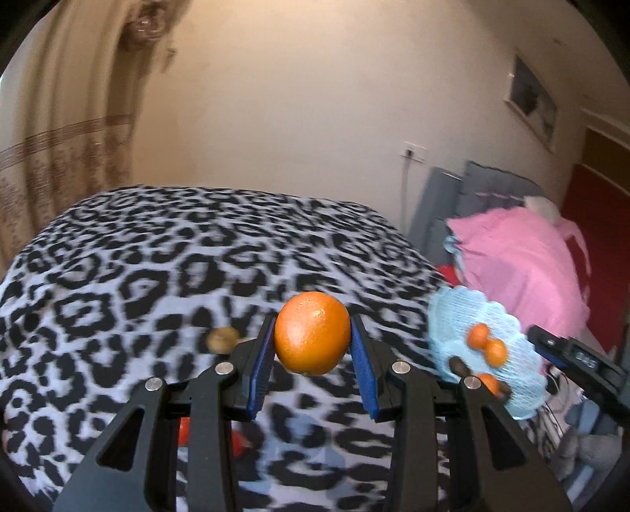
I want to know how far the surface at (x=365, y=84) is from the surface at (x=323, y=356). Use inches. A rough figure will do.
About 52 inches.

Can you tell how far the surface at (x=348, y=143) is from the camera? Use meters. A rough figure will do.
About 1.15 meters.

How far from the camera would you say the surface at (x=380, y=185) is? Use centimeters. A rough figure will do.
About 131 centimeters.

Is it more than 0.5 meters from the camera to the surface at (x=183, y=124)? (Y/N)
Y.

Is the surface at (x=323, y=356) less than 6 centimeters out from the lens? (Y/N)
N.

